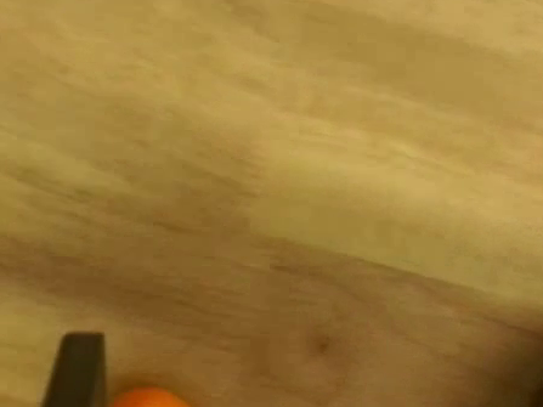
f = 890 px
(1) Between the surface at <409, 292> and the surface at <492, 371>, how far is it? Round it.
Solution: 4 centimeters
(2) Find the distance between the surface at <91, 32> and the camera. Round it.
Solution: 28 centimeters
(3) Tell me the distance from the camera to the surface at <153, 147>. Round it.
Solution: 29 centimeters
(4) Could you estimate how far the surface at <409, 292> is from the camera? Round it.
Solution: 30 centimeters
(5) How far from the camera would you say the surface at <413, 287> is? Round it.
Solution: 30 centimeters
(6) Depth reading at the surface at <140, 389>? Round it.
Solution: 29 centimeters
(7) I'd like to know the distance between the surface at <250, 0> and the surface at <413, 287>. Round it.
Solution: 11 centimeters
(8) Say the depth of the surface at <250, 0>. Round it.
Solution: 29 centimeters
